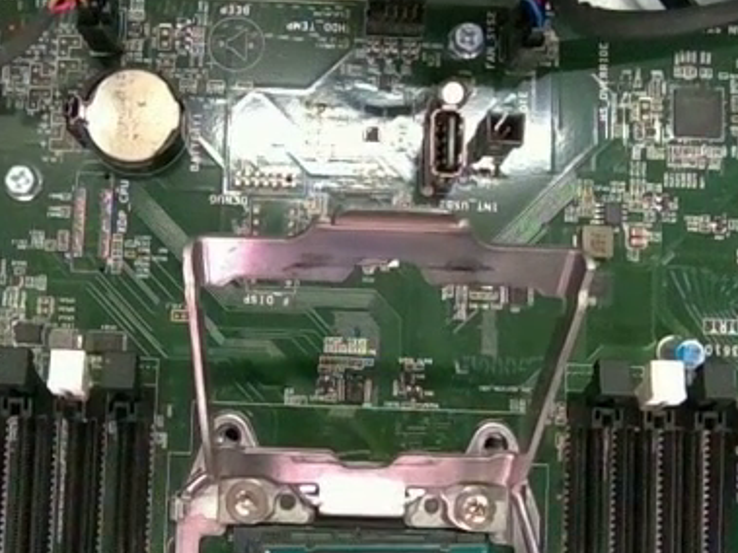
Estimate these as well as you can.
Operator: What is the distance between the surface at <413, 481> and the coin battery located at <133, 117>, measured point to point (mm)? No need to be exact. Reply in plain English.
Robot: Estimated: 95mm.
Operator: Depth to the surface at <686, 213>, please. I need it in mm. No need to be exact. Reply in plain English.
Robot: It's 173mm away.
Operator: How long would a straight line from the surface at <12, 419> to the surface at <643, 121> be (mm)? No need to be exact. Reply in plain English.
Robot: It's about 149mm.
